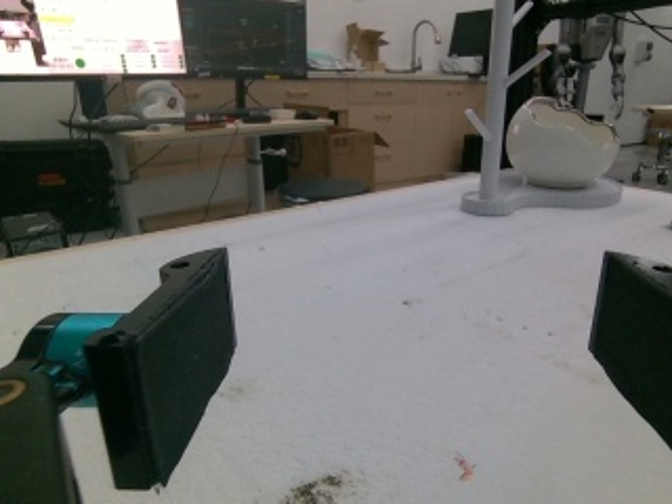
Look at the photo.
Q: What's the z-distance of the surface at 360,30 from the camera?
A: 2.46 m
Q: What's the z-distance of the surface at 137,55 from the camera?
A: 1.32 m
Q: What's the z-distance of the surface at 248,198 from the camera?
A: 1.79 m
